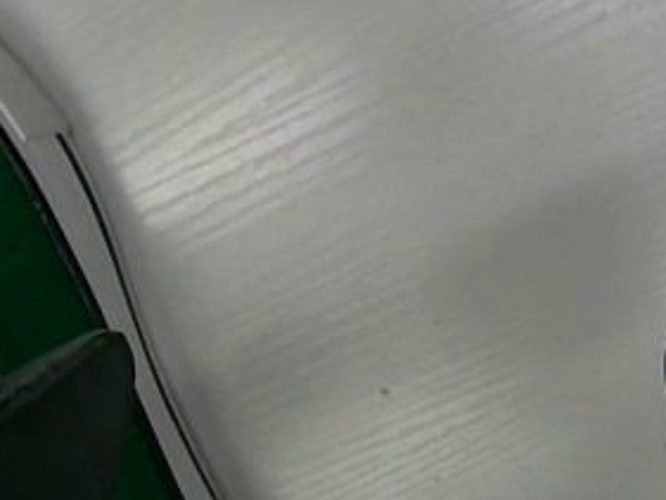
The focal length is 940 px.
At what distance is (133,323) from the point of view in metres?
0.282

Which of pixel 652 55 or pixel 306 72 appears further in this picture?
pixel 306 72

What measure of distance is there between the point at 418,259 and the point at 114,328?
0.288 ft

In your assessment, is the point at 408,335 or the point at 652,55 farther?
the point at 408,335

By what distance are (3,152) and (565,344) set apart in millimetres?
165

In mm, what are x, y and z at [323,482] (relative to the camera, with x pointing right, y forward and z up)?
(-2, 287, -70)

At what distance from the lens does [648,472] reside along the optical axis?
0.864ft

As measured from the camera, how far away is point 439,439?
0.907ft

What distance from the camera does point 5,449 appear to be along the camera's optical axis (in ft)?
0.362

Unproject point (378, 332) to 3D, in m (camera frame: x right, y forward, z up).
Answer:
(0.014, 0.276, -0.024)

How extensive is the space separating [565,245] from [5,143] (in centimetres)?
15.8

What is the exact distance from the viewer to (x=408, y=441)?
279 millimetres

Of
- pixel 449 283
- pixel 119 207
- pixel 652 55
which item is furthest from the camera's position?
pixel 119 207

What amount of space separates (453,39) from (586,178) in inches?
2.11

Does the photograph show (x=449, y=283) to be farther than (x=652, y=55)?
Yes

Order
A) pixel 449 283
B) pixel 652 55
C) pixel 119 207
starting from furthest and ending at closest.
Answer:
pixel 119 207, pixel 449 283, pixel 652 55

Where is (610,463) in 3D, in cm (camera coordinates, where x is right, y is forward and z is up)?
(8.0, 26.5, -6.2)

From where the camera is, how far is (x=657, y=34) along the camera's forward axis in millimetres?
245

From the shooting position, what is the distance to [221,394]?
290 millimetres

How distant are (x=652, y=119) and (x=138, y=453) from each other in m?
0.169

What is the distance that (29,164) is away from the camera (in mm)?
268

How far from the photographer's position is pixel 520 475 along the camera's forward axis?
27.2 centimetres

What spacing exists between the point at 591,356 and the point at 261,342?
97mm
